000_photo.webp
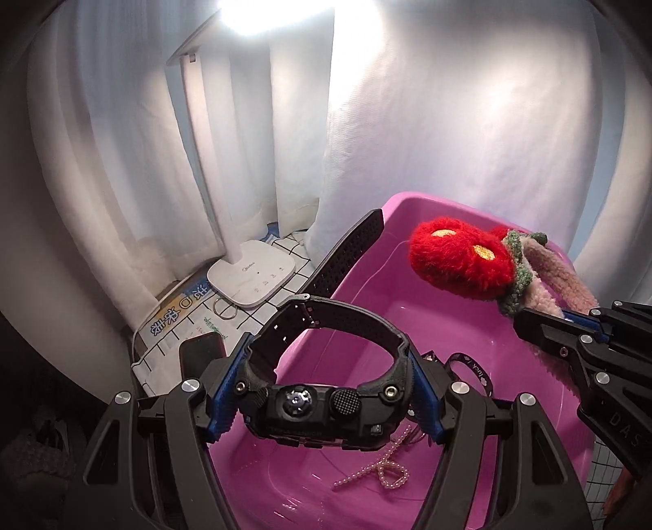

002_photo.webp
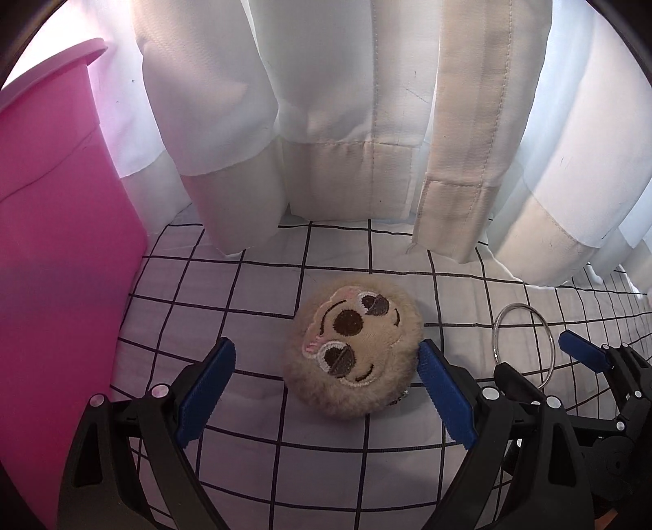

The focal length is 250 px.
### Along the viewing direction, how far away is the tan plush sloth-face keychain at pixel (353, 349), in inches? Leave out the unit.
4.1

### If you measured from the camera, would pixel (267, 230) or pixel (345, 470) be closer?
pixel (345, 470)

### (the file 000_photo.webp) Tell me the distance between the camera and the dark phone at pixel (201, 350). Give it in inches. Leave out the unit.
13.5

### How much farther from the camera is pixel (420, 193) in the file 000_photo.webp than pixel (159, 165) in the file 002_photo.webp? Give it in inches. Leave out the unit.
4.9

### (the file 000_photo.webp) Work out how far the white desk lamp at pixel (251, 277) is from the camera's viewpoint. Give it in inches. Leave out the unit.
17.0

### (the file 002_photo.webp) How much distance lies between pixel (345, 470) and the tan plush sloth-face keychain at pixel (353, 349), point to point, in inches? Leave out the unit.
2.9

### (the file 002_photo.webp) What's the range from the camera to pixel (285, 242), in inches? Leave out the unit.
7.4

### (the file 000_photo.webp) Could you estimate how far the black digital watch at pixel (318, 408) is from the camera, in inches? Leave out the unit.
2.5

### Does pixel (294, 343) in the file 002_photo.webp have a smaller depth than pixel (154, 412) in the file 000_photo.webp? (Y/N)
N

